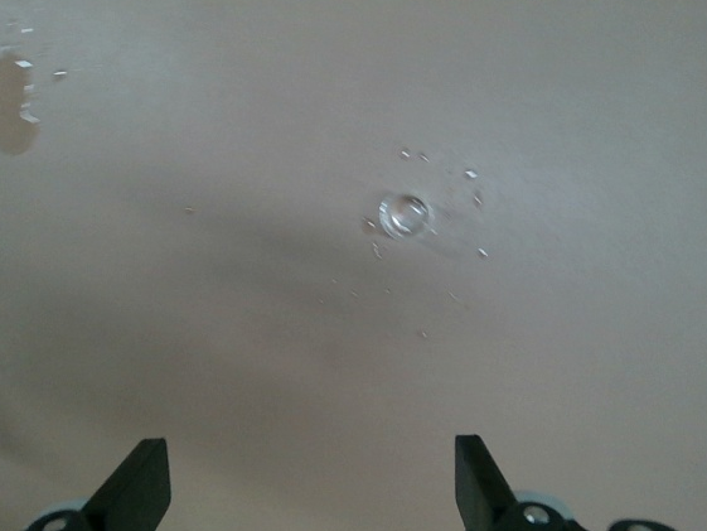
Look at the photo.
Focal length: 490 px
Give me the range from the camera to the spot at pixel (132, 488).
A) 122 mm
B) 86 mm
A

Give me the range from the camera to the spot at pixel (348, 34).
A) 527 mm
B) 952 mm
A

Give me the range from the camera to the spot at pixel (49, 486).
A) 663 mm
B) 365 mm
A

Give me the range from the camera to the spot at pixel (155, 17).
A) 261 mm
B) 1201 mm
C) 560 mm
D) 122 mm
C

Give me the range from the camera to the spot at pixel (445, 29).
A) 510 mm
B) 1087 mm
A

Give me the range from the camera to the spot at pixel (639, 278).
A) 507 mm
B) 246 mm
A

